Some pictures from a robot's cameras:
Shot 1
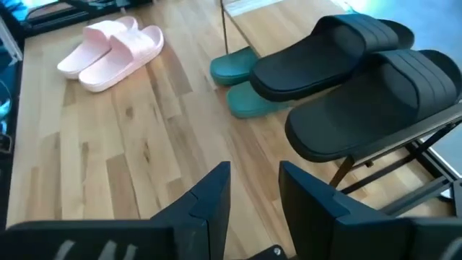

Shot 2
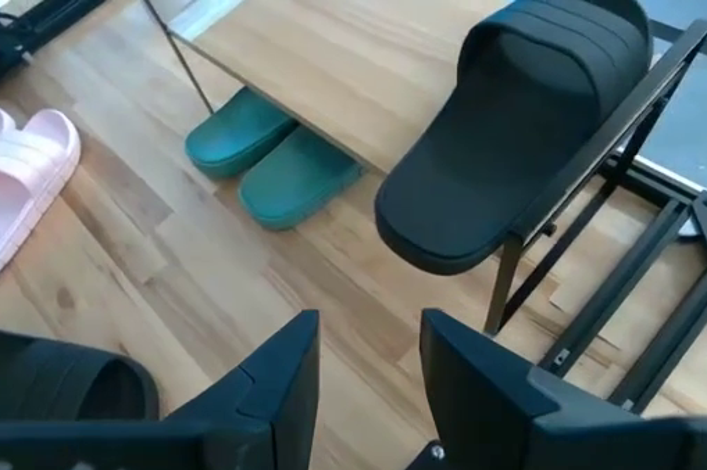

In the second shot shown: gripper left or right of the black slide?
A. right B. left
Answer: B.
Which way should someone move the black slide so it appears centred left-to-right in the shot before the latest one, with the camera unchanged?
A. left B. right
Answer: A.
